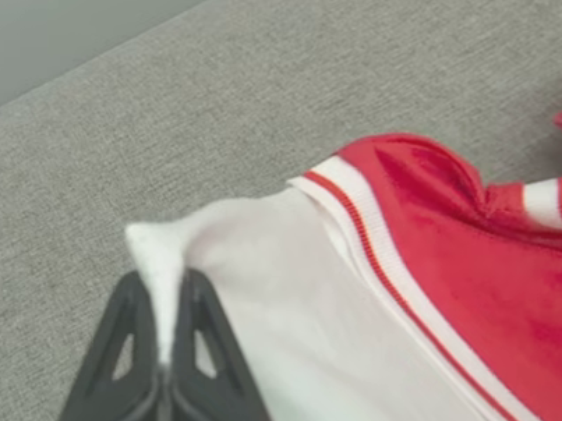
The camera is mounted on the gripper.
Input: The surface at (11, 382) is how far from the camera? Answer in centimetres. Just the number.
Output: 20.3
Input: Tell me the distance between the camera and the surface at (385, 96). Answer in centimetres. Just the number.
Output: 26.1
Input: Say the depth of the surface at (423, 265). Answer in centimetres. Just the number.
Output: 19.3
Input: Estimate the distance between the camera and the surface at (455, 3). Answer in centimetres. Just the number.
Output: 28.9
Input: Check: the surface at (207, 138) nearer than 10 centimetres to camera? Return a boolean.
Output: False
Input: How far into the scene is the surface at (214, 55), counting from the camera? Answer in centimetres. Just the number.
Output: 29.1
Input: Distance of the surface at (488, 94) from the lens? Answer in centimetres. Just the number.
Output: 25.8
